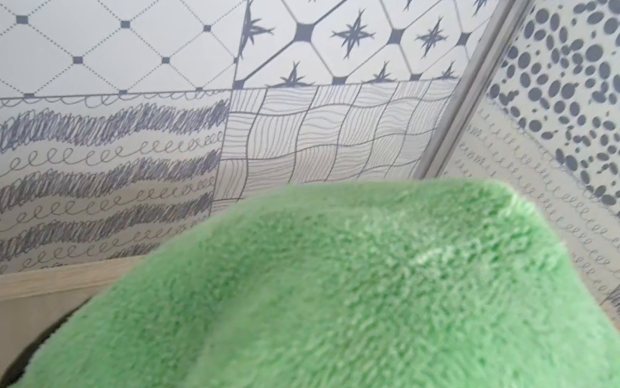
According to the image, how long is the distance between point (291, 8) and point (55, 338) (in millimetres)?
455

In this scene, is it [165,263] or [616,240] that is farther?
[616,240]

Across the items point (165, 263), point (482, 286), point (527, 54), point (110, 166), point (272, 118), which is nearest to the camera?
point (482, 286)

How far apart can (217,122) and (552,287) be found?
1.654 ft

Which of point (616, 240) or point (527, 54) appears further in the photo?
point (527, 54)

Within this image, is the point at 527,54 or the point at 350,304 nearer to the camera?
the point at 350,304

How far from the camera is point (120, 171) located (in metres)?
0.528

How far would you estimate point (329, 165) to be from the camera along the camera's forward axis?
27.81 inches

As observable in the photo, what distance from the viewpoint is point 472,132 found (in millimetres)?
798

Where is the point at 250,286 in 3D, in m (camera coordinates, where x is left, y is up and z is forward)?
(0.010, -0.016, 0.095)

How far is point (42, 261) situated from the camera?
538 millimetres

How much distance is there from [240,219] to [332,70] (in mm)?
520

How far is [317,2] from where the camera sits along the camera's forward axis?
1.764 feet

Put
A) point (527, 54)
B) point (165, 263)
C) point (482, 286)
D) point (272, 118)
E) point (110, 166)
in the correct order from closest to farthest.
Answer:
1. point (482, 286)
2. point (165, 263)
3. point (110, 166)
4. point (272, 118)
5. point (527, 54)

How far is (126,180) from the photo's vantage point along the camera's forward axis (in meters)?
0.538

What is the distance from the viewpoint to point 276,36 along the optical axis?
53.7cm

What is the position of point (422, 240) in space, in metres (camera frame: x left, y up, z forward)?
(-0.019, -0.007, 0.082)

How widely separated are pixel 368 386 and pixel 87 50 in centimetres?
43.7

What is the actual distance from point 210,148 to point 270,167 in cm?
9.2

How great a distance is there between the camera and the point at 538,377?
0.070 metres

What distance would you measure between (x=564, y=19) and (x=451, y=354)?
2.308 ft

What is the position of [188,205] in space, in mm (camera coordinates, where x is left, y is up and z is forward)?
(132, -17, 605)

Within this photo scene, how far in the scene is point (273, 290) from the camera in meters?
0.088
